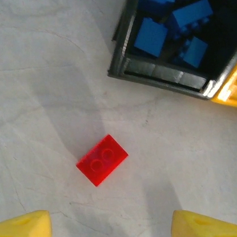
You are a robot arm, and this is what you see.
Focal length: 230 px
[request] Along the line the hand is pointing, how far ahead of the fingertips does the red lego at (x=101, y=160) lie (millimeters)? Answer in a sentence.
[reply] To be level with the red lego at (x=101, y=160), the gripper must still advance 132mm.
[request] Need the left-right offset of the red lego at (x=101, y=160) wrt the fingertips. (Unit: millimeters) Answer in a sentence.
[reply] The lateral shift required before the jaws line up with the red lego at (x=101, y=160) is 9mm to the left.
